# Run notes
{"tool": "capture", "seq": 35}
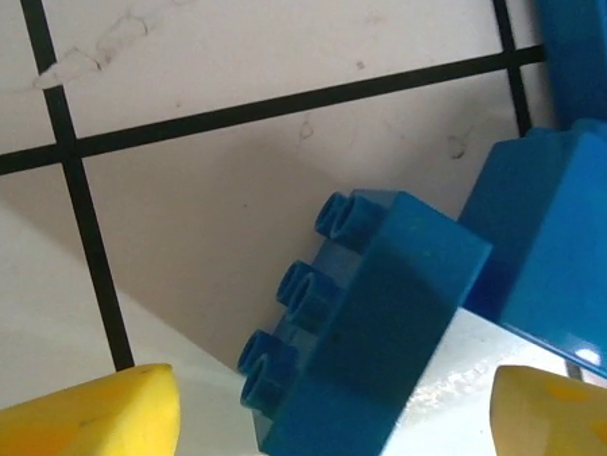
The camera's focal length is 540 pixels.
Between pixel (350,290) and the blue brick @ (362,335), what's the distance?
0.008 metres.
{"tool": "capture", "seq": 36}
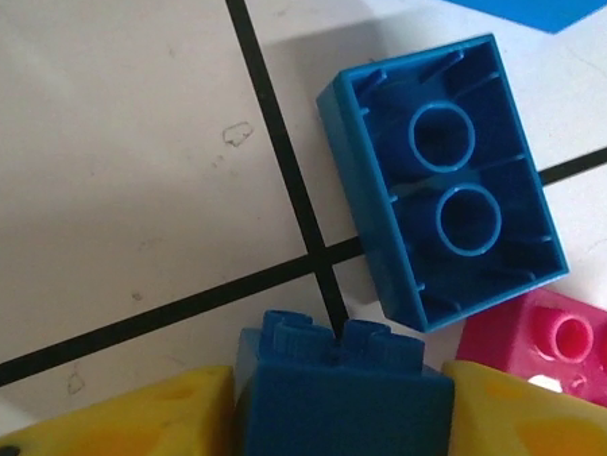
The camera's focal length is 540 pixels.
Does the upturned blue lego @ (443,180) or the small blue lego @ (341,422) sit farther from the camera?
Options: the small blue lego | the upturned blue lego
the upturned blue lego
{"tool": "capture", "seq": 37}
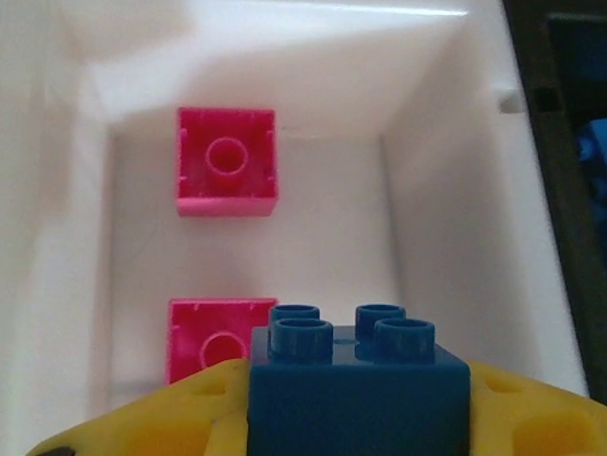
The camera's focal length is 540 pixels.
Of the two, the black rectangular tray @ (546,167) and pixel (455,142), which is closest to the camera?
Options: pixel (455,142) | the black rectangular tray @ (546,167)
the black rectangular tray @ (546,167)
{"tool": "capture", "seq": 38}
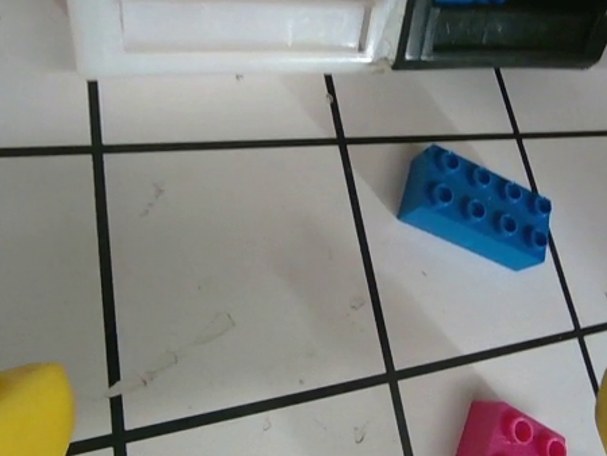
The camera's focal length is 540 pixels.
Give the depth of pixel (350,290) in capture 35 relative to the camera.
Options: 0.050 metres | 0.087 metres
0.087 metres
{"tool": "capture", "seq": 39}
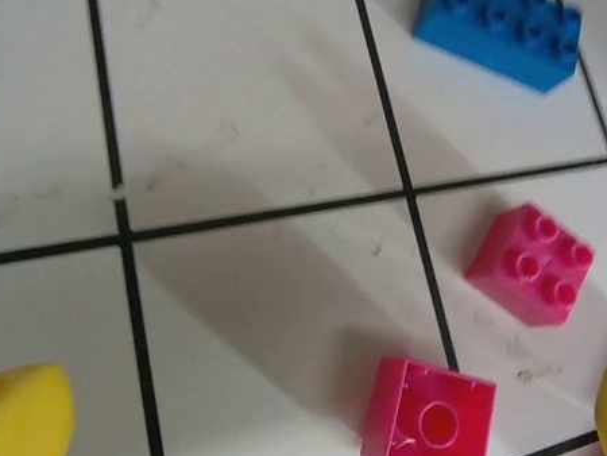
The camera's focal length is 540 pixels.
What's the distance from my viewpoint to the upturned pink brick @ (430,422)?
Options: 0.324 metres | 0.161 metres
0.161 metres
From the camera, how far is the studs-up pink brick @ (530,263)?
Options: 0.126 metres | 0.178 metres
0.178 metres
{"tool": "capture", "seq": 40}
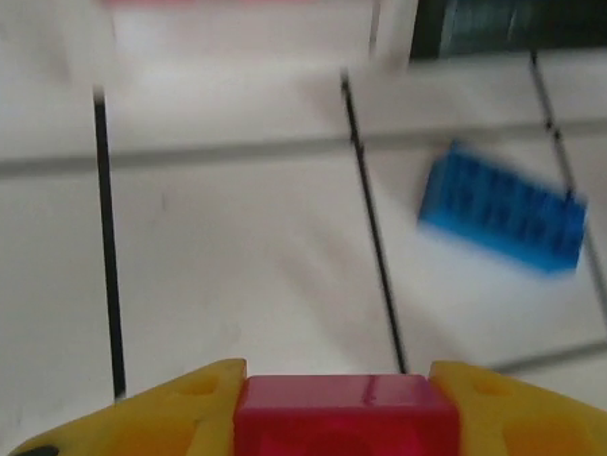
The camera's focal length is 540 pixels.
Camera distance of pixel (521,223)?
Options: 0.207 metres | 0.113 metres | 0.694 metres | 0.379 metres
0.207 metres
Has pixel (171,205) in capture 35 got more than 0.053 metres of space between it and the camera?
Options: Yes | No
Yes
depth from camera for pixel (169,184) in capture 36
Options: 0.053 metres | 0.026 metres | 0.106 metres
0.106 metres
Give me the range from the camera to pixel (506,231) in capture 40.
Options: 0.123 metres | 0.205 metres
0.205 metres
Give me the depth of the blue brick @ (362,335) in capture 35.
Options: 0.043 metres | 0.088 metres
0.088 metres
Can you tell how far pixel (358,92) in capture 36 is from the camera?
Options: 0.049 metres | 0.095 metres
0.095 metres
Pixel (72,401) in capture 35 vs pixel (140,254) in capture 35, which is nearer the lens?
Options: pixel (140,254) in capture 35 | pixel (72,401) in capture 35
pixel (72,401) in capture 35
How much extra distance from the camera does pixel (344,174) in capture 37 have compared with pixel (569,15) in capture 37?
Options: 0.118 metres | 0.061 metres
0.061 metres
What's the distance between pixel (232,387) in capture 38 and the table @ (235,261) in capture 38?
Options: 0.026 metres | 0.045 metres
0.045 metres
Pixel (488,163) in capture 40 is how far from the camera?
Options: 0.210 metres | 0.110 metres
0.210 metres
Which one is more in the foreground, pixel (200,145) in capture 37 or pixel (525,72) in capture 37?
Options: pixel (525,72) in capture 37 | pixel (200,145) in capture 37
pixel (525,72) in capture 37
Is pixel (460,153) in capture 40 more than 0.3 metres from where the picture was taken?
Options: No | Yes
No
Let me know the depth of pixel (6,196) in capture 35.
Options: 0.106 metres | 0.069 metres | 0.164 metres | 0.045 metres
0.106 metres
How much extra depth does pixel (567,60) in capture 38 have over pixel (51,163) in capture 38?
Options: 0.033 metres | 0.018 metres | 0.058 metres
0.058 metres
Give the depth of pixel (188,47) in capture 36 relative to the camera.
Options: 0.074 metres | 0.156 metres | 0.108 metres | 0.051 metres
0.108 metres
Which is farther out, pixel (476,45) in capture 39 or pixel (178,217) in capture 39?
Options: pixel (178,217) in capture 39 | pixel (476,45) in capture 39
pixel (476,45) in capture 39
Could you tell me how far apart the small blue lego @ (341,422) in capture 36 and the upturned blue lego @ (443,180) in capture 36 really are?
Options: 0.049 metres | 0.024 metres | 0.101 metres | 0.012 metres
0.049 metres
